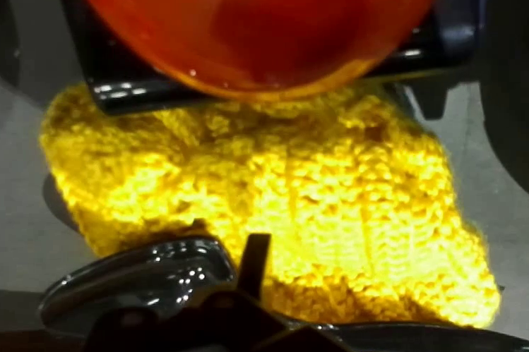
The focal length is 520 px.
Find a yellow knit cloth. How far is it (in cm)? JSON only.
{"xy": [315, 171], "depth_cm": 18.2}
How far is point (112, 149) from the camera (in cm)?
18.4
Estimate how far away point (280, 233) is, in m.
0.199
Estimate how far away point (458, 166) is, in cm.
24.8
